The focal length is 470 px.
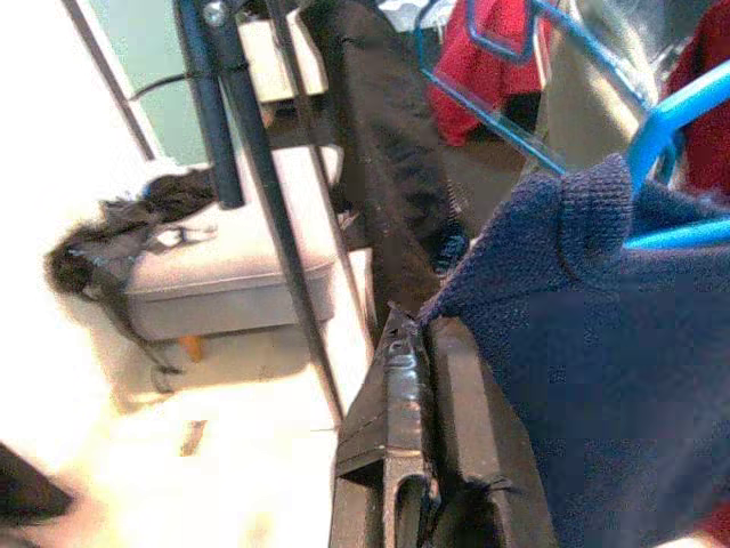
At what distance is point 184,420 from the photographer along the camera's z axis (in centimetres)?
100.4

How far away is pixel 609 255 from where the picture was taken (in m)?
0.09

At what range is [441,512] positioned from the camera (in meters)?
0.06

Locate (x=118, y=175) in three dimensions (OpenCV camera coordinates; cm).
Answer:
(-59.0, -22.9, 109.2)

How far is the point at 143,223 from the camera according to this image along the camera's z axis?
93.5 centimetres

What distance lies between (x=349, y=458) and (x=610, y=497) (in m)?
0.10

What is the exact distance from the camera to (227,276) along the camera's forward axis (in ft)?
2.85

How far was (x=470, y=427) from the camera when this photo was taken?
0.221 ft

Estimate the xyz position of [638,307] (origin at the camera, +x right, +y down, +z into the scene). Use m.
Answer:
(0.062, 0.008, 0.104)

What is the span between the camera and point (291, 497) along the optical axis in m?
0.85

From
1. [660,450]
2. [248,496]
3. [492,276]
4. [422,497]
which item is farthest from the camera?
[248,496]

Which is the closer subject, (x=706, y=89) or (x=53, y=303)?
(x=706, y=89)

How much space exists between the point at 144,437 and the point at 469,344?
1.09 m

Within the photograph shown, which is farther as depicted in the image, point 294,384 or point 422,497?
point 294,384

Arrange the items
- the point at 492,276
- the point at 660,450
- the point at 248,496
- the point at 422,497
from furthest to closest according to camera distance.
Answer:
1. the point at 248,496
2. the point at 660,450
3. the point at 492,276
4. the point at 422,497

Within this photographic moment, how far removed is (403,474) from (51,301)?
1.03m

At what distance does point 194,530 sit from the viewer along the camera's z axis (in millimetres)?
826

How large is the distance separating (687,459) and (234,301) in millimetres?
849

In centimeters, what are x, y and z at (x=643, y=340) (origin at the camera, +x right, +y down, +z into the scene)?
(6.7, 1.7, 11.0)

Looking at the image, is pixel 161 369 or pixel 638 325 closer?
pixel 638 325

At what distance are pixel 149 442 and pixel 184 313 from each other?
29.8 centimetres

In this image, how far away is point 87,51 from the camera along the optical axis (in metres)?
1.04

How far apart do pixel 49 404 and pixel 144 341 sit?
0.630 ft
